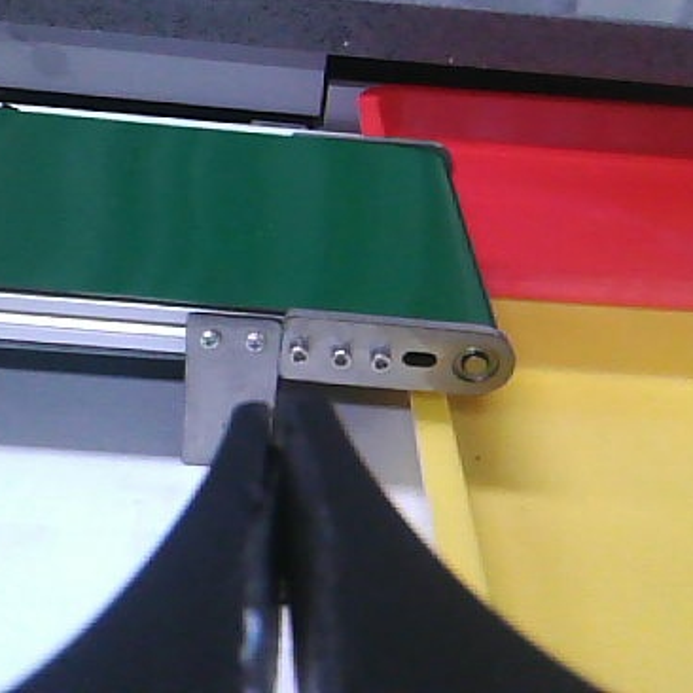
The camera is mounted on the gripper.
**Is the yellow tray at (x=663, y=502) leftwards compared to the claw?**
No.

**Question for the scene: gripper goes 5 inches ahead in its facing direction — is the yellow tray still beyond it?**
Yes.

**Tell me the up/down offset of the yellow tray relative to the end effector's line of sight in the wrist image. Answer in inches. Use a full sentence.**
The tool-frame vertical offset from the gripper line to the yellow tray comes out to 5.9 inches down.

